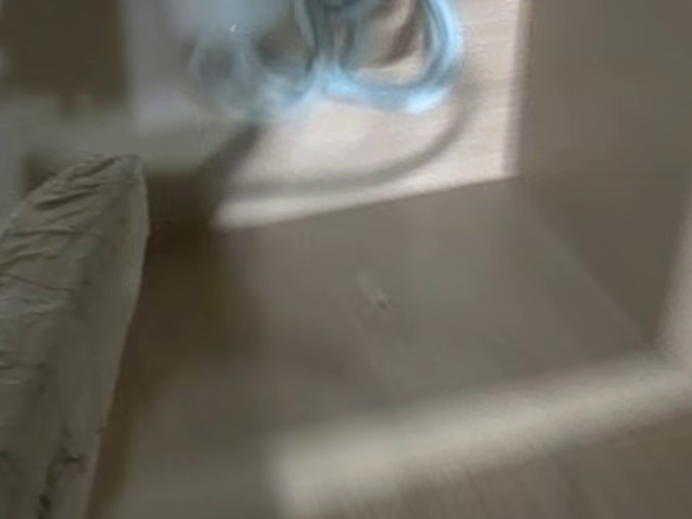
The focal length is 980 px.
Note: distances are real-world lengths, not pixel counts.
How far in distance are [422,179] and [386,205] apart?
0.059ft

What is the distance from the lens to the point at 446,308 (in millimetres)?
333

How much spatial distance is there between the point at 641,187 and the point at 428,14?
94 millimetres

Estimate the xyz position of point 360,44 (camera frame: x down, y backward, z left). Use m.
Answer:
(-0.074, -0.339, -0.004)

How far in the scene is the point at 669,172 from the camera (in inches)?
12.21

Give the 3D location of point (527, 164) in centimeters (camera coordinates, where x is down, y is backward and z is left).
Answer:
(-3.7, -37.6, -6.9)

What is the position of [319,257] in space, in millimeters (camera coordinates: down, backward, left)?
(-1, -351, 10)

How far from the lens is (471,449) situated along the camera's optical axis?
11.37 inches

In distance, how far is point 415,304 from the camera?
334 mm

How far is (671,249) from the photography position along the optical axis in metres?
0.32

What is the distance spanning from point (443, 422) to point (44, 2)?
0.572 ft

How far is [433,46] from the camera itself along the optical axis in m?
0.35

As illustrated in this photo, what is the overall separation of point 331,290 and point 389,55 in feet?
0.28

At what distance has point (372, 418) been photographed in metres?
0.30

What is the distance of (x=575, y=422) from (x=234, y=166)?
147mm

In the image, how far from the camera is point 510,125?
1.233 feet

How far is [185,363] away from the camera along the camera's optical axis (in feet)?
1.03

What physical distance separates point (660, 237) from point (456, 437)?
97mm
